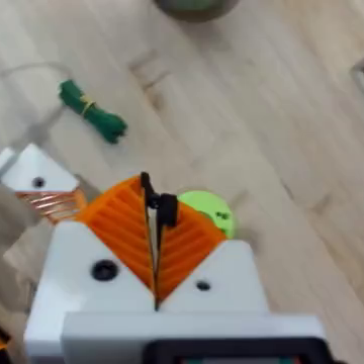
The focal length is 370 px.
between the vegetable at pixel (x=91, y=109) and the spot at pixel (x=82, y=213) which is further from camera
vegetable at pixel (x=91, y=109)
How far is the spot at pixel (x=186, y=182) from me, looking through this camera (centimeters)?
47.9
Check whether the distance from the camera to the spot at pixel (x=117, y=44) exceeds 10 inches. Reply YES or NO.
YES
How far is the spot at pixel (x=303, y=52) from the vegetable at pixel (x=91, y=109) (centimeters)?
29.6
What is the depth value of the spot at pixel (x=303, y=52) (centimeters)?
51.6
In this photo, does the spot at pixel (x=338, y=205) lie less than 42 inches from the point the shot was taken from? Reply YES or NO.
YES
